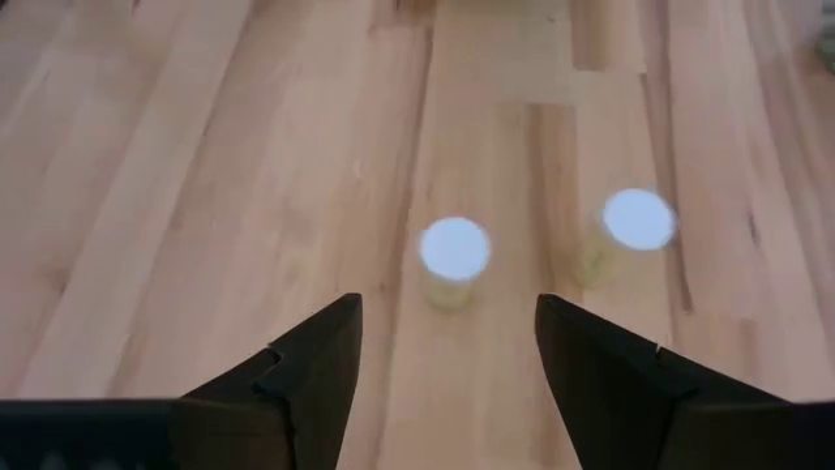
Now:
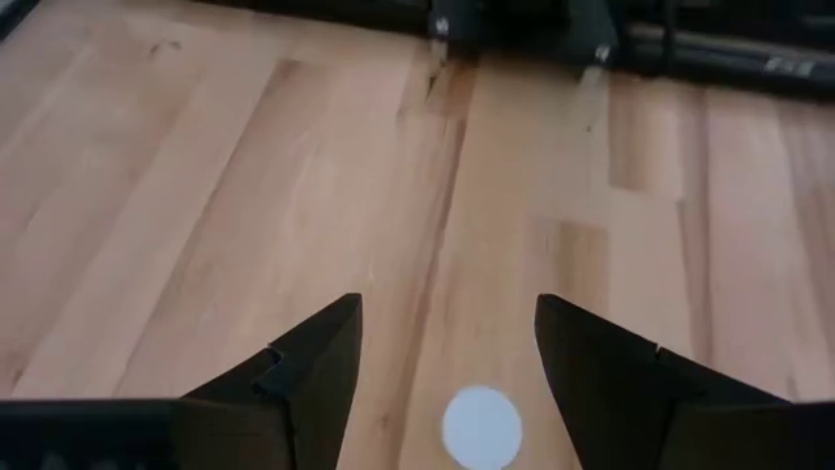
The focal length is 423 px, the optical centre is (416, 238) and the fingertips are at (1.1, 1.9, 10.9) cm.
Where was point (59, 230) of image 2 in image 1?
[74, 169]
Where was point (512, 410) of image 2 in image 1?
[483, 234]
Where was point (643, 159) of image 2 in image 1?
[605, 41]
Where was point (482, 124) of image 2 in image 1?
[448, 26]
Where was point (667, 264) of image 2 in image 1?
[632, 130]
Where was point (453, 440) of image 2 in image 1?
[431, 259]
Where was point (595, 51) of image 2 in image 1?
out of view
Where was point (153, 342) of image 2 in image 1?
[172, 250]
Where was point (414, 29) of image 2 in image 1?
out of view
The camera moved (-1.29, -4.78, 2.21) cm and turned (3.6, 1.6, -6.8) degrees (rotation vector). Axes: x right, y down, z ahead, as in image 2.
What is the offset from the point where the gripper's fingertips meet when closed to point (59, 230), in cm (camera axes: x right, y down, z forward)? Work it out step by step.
Same point in image 1: (74, 169)
Lens distortion: small
With the camera's turn undone = (74, 169) rotated by (-3.6, -1.6, 6.8) degrees = (67, 154)
Parallax in y = 154 - 230 = -76 px
Pixels from centre = 154 - 238 = -84 px
Depth = (focal length * move down - pixels from centre * move ahead) / parallax = (423 * (-4.78) - (-84) * 2.21) / (-76) = (-2021.94 - (-185.64)) / (-76) = -1836.3 / (-76) = 24.2 cm
Right of the camera: about -20.8 cm
Down from the camera: about -0.5 cm
From the fingertips = (right, down, depth) - fingertips = (-20.8, -0.5, 24.2) - (1.1, 1.9, 10.9) = (-21.9, -2.4, 13.3) cm
Would closing now pinch that exact spot? no
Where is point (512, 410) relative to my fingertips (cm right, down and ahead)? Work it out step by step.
Same point in image 1: (483, 234)
Lens distortion: small
With the camera's turn undone = (483, 234) rotated by (-3.6, -1.6, 6.8) degrees = (470, 268)
Parallax in y = 268 - 410 = -142 px
Pixels from centre = 268 - 238 = 30 px
Depth = (focal length * move down - pixels from centre * move ahead) / parallax = (423 * (-4.78) - 30 * 2.21) / (-142) = (-2021.94 - 66.3) / (-142) = -2088.24 / (-142) = 14.7 cm
Right of the camera = (x - centre x) * depth / focal length = (512 - 416) * 14.7 / 423 = 3.3 cm
Down from the camera = (y - centre y) * depth / focal length = (410 - 238) * 14.7 / 423 = 6.0 cm
From the fingertips = (right, down, depth) - fingertips = (3.3, 6.0, 14.7) - (1.1, 1.9, 10.9) = (2.2, 4.1, 3.8) cm
Would closing now pinch that exact spot? no
